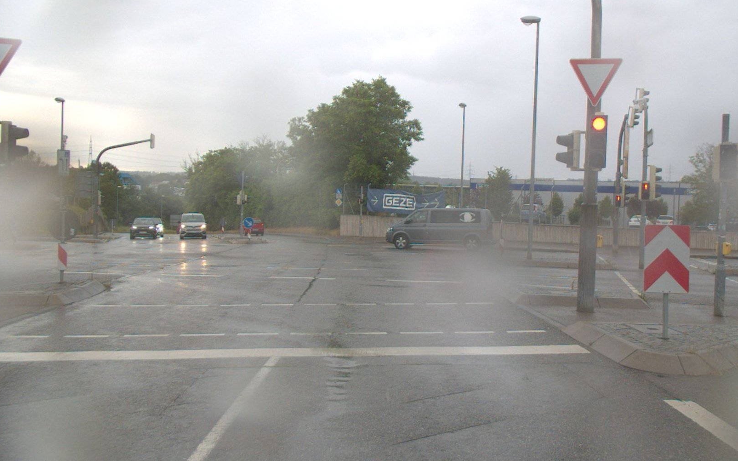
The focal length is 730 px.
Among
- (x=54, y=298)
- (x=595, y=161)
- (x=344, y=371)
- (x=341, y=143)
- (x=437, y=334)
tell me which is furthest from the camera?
(x=341, y=143)

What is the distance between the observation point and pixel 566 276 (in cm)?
844

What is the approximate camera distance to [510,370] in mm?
7161

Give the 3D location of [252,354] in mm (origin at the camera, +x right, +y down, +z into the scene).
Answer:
(-1261, 1286, 8050)

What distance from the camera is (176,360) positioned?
790cm

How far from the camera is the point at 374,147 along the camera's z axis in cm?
5511

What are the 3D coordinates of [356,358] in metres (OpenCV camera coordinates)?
(-0.13, 1.29, 7.85)

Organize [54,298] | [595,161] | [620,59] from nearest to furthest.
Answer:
1. [595,161]
2. [620,59]
3. [54,298]

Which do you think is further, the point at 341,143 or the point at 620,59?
the point at 341,143

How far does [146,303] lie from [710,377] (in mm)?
8990

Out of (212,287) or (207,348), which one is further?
(212,287)

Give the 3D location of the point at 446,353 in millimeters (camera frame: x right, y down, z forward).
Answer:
(854, 1295, 8107)

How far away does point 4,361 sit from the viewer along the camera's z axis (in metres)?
7.85

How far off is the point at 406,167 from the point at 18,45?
45216 mm

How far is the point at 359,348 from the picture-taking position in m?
8.42

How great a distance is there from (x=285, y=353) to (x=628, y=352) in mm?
3866

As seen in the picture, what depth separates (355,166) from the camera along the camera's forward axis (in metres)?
53.8

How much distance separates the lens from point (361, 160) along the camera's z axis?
176 feet

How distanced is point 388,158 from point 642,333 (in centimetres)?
4686

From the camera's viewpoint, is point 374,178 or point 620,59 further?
point 374,178

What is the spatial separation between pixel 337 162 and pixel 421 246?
2365cm

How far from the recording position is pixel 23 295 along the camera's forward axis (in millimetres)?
12202

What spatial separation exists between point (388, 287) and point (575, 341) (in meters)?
7.26
